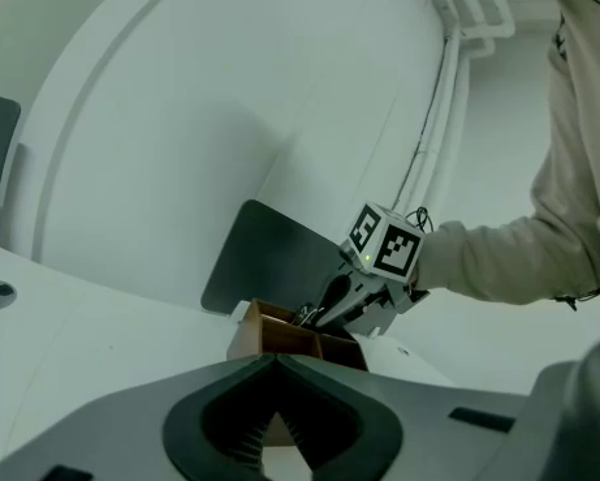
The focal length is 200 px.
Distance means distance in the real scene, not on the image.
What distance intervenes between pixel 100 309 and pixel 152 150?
1.031 feet

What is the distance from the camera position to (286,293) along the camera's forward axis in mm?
450

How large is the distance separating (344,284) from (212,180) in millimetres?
345

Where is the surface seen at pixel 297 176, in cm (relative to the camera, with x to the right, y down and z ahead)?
(-0.5, -17.1, 52.1)

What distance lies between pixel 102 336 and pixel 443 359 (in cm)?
116.9

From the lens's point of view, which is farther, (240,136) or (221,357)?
(240,136)

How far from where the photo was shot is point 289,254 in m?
0.42

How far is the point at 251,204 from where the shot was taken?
1.120ft

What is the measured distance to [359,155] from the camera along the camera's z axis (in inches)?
24.82

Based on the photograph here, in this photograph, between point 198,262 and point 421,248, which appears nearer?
point 421,248

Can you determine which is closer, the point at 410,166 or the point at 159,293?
the point at 159,293

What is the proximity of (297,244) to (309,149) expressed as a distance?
275mm

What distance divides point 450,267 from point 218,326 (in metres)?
0.41

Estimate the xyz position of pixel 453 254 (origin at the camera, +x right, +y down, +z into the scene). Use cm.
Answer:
(20.6, 1.4, 23.4)

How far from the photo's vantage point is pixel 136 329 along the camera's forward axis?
0.715 ft

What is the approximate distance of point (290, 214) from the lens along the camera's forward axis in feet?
1.77

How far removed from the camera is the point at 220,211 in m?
0.43

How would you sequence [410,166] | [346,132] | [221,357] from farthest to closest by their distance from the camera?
[410,166], [346,132], [221,357]

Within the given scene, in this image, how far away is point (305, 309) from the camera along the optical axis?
311 mm

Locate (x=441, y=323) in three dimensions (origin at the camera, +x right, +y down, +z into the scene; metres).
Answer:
(0.678, 0.370, 0.789)

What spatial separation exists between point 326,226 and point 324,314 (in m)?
0.38

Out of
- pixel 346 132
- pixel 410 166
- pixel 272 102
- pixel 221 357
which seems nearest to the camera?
pixel 221 357

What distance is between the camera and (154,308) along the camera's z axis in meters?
0.29
